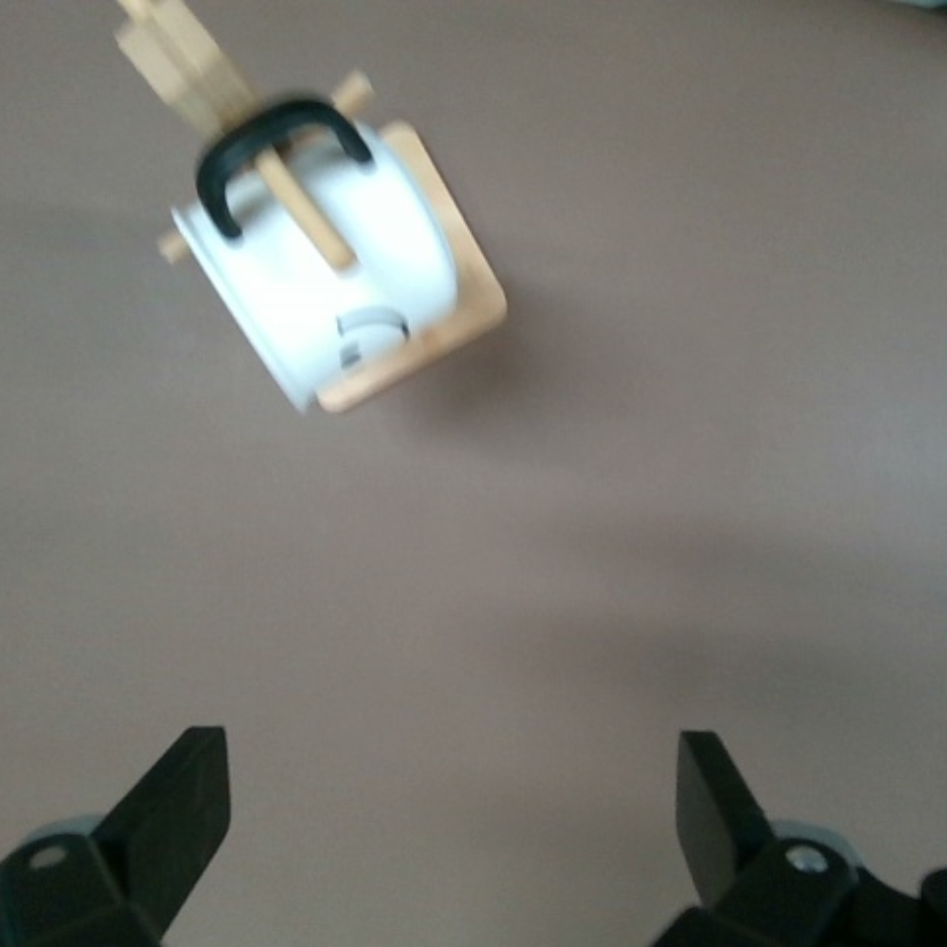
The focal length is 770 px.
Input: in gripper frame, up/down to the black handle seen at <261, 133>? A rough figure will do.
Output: 17 cm up
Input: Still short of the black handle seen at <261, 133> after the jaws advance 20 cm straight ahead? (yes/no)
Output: no
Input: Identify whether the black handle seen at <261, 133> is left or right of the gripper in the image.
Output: left
